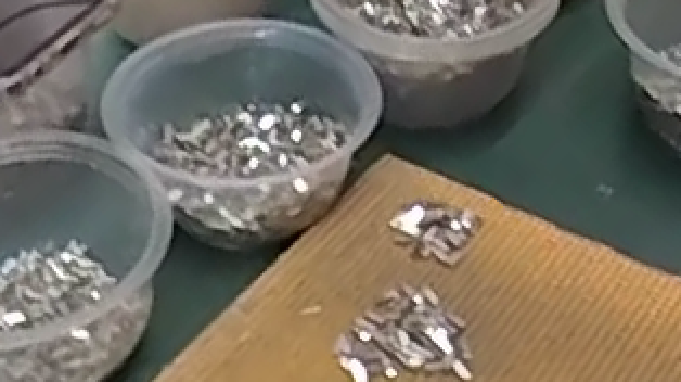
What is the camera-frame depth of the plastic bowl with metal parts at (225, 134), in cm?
54.1
